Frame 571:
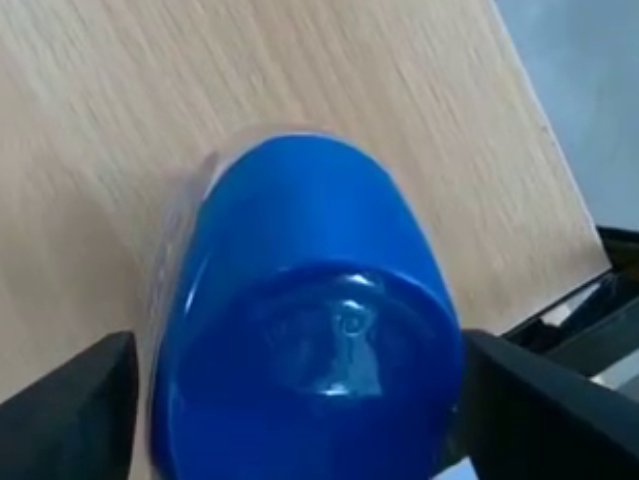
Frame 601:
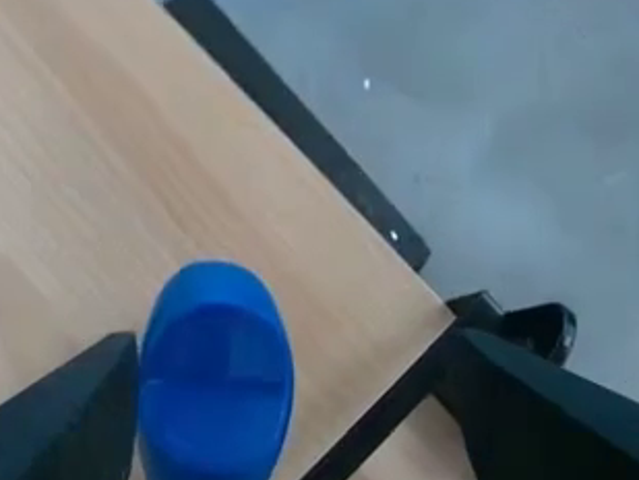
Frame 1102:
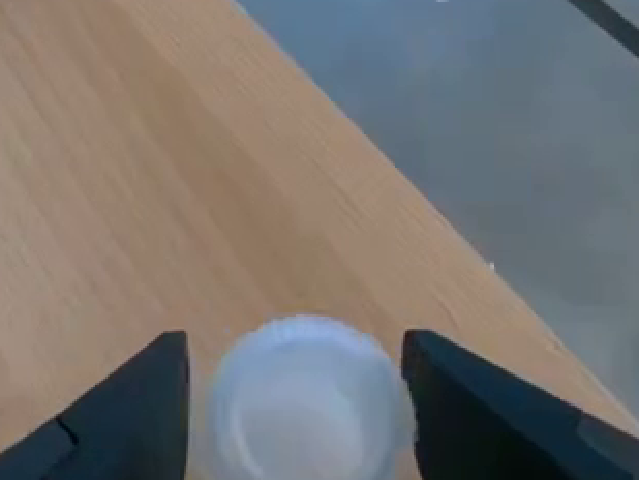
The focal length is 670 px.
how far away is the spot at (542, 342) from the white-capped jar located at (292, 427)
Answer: 102 millimetres.
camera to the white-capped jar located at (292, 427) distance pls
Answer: 98 millimetres.
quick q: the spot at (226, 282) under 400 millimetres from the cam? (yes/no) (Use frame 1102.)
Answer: Yes.
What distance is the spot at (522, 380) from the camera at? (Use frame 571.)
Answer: 89 millimetres.
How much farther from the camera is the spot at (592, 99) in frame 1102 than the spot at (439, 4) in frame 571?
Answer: 1390 millimetres.
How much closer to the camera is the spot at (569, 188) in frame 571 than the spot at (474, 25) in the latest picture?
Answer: 1439 millimetres.
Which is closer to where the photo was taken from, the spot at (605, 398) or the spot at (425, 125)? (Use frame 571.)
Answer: The spot at (605, 398).
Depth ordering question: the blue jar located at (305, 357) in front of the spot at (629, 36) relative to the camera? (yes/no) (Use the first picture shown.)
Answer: Yes.
